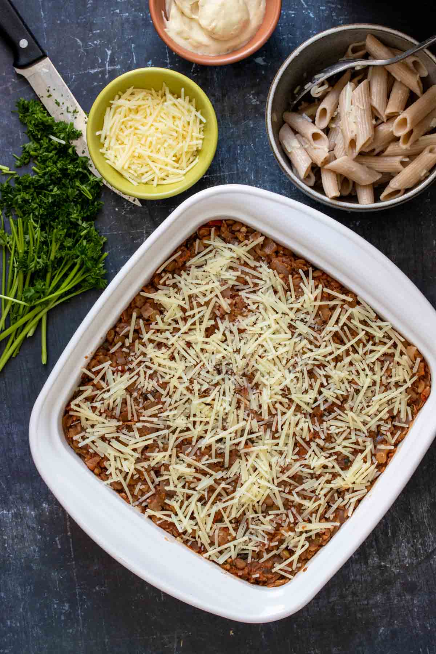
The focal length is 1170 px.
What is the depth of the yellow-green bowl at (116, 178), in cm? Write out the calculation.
Endpoints: (152, 66), (151, 200)
Real span ~ 10.8 cm
Apparent span = sqrt((152 - 151)**2 + (200 - 66)**2) = 134 px
Distance = focal length * real span / apparent span = 1170 * 10.8 / 134 = 94.3 cm
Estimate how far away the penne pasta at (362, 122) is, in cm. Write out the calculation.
Endpoints: (361, 82), (364, 147)
Real span ~ 5.1 cm
Apparent span = sqrt((364 - 361)**2 + (147 - 82)**2) = 65 px
Distance = focal length * real span / apparent span = 1170 * 5.1 / 65 = 91.8 cm
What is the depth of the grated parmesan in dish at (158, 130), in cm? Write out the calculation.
Endpoints: (97, 135), (204, 135)
Real span ~ 8.7 cm
Apparent span = 204 - 97 = 107 px
Distance = focal length * real span / apparent span = 1170 * 8.7 / 107 = 95.1 cm
